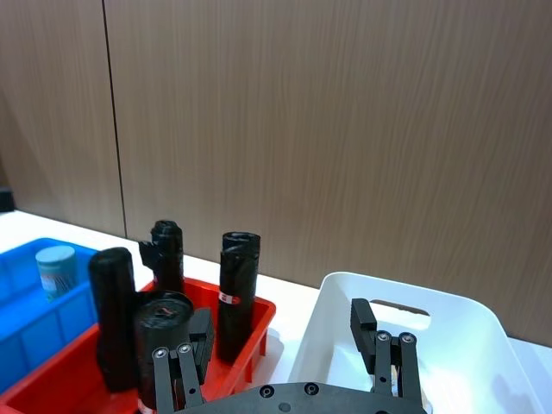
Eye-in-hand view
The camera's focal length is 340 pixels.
- At what distance from the camera does pixel [136, 95] appear? A rough figure will do.
- About 61 cm from the camera.
- How far back from the lens is pixel [185, 62]? A rough figure will do.
- 56 cm from the camera.
- I need to know which is nearer the camera, pixel [262, 223] or pixel [315, 19].
- pixel [315, 19]
- How far is pixel [262, 223] from pixel [185, 62]? A rough figure will do.
- It comes to 30 cm.
